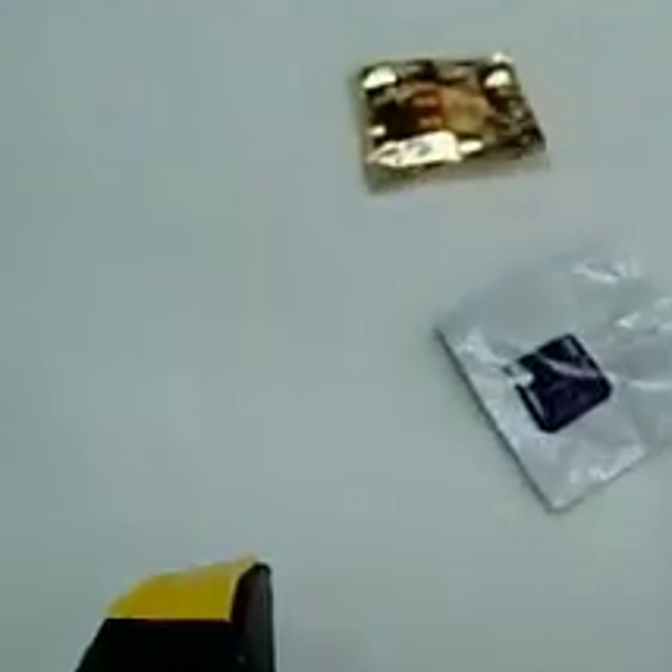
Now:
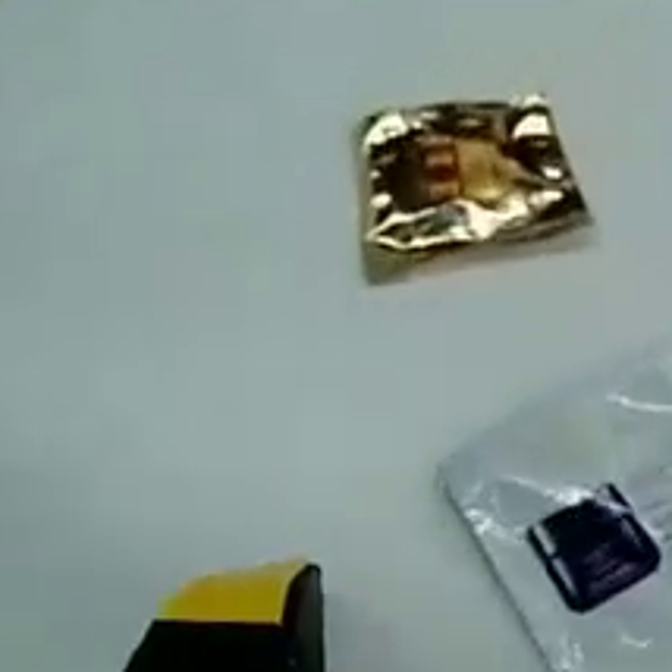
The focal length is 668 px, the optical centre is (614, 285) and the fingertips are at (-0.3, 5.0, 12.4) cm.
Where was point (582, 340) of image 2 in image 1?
[547, 234]
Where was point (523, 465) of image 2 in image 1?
[502, 322]
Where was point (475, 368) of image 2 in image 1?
[461, 253]
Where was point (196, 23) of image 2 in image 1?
out of view
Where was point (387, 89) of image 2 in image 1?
[375, 48]
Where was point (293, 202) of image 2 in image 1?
[292, 138]
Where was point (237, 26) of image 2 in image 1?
out of view
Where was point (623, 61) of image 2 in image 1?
[573, 32]
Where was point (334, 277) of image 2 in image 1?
[334, 191]
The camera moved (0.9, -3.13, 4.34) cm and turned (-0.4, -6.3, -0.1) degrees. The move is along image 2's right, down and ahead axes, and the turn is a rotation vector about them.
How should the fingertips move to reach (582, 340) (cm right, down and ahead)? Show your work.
In image 1: (547, 234)
Lens distortion: small
Corrected for the turn = (547, 234) rotated by (0.4, 6.3, 0.1) degrees = (621, 230)
Shift in y = 230 - 340 = -110 px
Pixels from centre = 230 - 285 = -55 px
Depth = (focal length * move down - pixels from centre * move ahead) / shift = (668 * (-3.13) - (-55) * 4.34) / (-110) = (-2090.84 - (-238.7)) / (-110) = -1852.14 / (-110) = 16.8 cm
Right of the camera = (x - centre x) * depth / focal length = (582 - 614) * 16.8 / 668 = -0.8 cm
Down from the camera = (y - centre y) * depth / focal length = (340 - 285) * 16.8 / 668 = 1.4 cm
Offset = (right, down, depth) - fingertips = (-0.8, 1.4, 16.8) - (-0.3, 5.0, 12.4) = (-0.5, -3.6, 4.4) cm
Between the fingers? no
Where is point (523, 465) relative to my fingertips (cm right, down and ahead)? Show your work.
In image 1: (502, 322)
Lens distortion: small
Corrected for the turn = (502, 322) rotated by (0.4, 6.3, 0.1) degrees = (576, 317)
Shift in y = 317 - 465 = -148 px
Pixels from centre = 317 - 285 = 32 px
Depth = (focal length * move down - pixels from centre * move ahead) / shift = (668 * (-3.13) - 32 * 4.34) / (-148) = (-2090.84 - 138.88) / (-148) = -2229.72 / (-148) = 15.1 cm
Right of the camera = (x - centre x) * depth / focal length = (523 - 614) * 15.1 / 668 = -2.1 cm
Down from the camera = (y - centre y) * depth / focal length = (465 - 285) * 15.1 / 668 = 4.1 cm
Offset = (right, down, depth) - fingertips = (-2.1, 4.1, 15.1) - (-0.3, 5.0, 12.4) = (-1.8, -0.9, 2.7) cm
Between the fingers? no
